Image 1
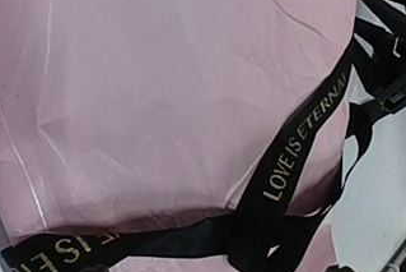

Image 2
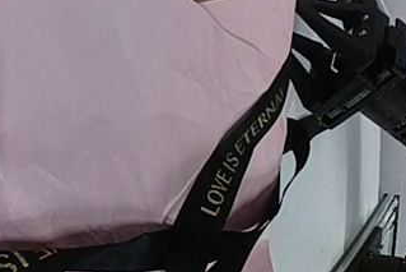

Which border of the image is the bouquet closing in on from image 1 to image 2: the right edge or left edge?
left edge
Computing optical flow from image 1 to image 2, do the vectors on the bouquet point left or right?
left
